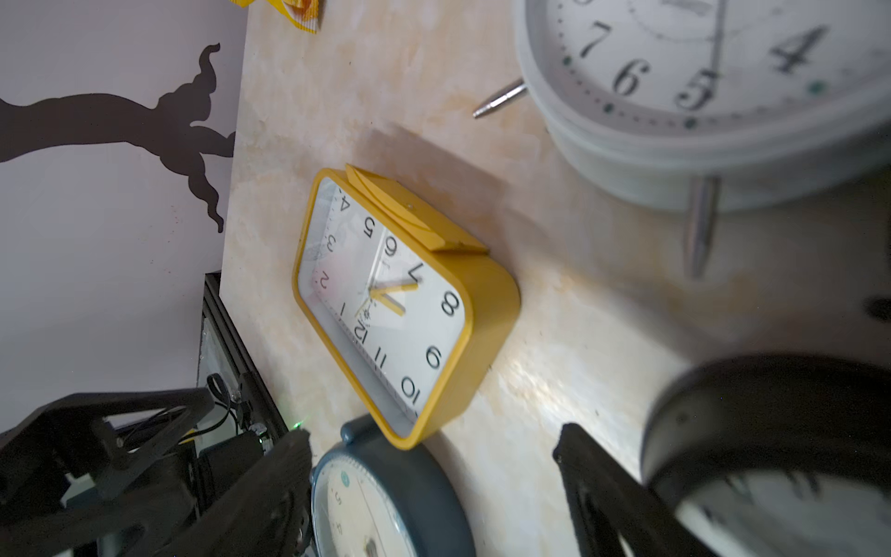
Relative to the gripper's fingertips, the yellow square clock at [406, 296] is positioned 1.6 cm left, 0.1 cm up and 7.9 cm forward.
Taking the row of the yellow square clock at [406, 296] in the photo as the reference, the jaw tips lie below it.
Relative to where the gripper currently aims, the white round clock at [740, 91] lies 6.7 cm right and 9.0 cm up.
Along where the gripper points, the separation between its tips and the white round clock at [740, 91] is 1.6 cm.
